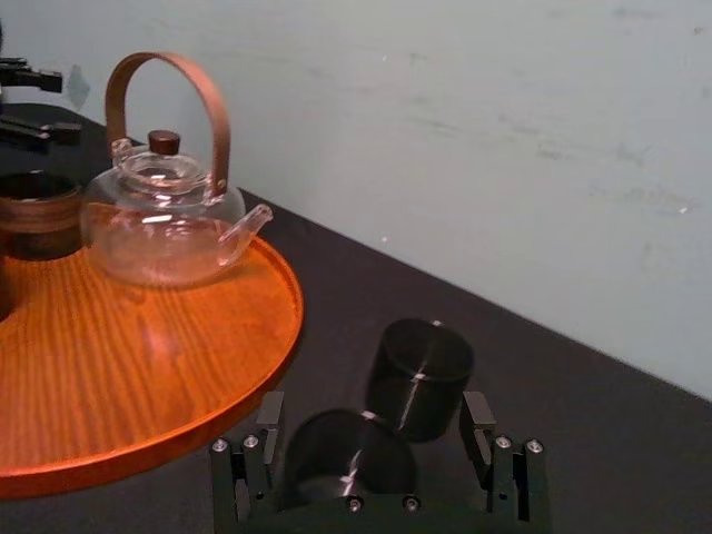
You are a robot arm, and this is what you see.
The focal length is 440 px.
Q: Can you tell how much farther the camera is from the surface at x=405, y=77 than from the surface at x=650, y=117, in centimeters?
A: 9.6 centimeters
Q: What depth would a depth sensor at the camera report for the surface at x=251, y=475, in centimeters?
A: 14.4 centimeters
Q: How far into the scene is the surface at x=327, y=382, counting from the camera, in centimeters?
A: 33.5 centimeters
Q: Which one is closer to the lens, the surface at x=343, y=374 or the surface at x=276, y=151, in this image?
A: The surface at x=343, y=374
